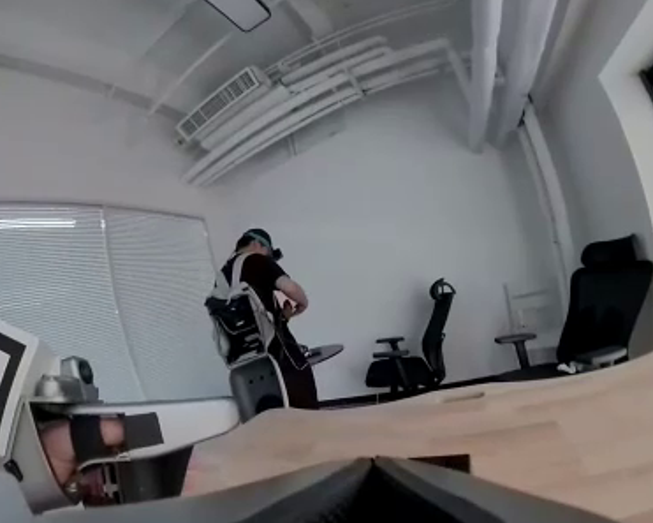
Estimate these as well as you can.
farther of point (583, 497) and point (212, 161):
Point (212, 161).
Euclidean distance point (206, 118) to point (535, 284):
3.14 metres.
direct distance point (212, 161)–point (229, 314):
1.90 metres.
which nearer point (229, 314) vs point (532, 402):
Point (532, 402).
point (389, 270) depth (from camera):
2.32 metres.
